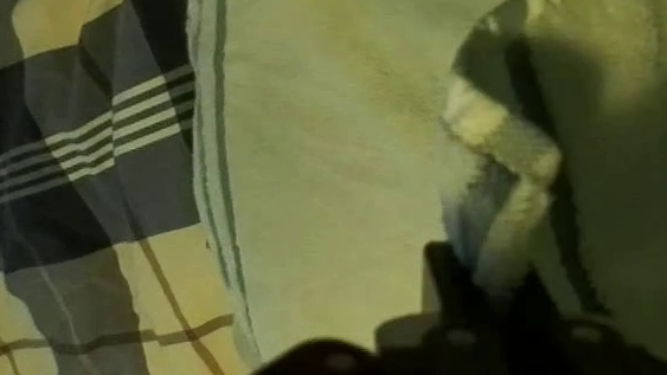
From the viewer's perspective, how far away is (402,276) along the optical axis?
38.8 cm

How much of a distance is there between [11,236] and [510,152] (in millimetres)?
619

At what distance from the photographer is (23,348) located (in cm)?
75.6

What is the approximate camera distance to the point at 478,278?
0.488 ft

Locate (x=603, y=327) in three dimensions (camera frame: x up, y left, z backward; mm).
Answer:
(-21, -40, -130)

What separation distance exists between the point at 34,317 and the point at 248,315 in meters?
0.324

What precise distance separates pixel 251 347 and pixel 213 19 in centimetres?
18.7

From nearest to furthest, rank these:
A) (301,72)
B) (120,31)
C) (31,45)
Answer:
1. (301,72)
2. (120,31)
3. (31,45)

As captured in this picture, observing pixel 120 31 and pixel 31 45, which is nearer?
pixel 120 31

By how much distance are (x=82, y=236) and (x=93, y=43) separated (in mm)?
155

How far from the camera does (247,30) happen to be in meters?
0.405

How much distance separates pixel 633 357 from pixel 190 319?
19.89 inches

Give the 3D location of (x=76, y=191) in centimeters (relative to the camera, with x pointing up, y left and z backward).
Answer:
(-0.3, 18.5, -62.2)

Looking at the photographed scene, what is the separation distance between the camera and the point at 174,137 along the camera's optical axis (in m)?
0.541

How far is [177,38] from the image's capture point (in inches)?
20.26

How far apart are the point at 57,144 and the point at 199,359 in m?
0.183

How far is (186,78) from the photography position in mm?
519

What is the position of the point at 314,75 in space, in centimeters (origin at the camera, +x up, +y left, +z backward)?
(5.0, 0.9, -38.4)

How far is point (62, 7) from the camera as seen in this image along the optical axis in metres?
0.580

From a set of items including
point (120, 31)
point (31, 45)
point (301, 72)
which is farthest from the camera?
point (31, 45)

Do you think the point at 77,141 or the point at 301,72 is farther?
the point at 77,141

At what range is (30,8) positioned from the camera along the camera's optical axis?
1.969ft
